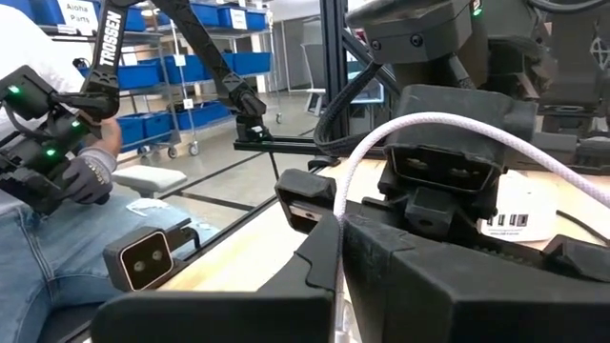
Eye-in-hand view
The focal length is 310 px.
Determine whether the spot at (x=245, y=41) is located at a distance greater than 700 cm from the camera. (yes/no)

No.

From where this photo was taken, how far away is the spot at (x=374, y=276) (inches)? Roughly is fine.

3 in.

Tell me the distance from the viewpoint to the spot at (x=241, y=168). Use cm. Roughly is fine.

Close to 293 cm.

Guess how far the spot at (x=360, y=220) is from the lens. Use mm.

The spot at (x=360, y=220) sits about 96 mm away.

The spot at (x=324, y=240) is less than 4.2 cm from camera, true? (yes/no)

No.

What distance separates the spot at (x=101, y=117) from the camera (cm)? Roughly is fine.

53 cm, roughly.

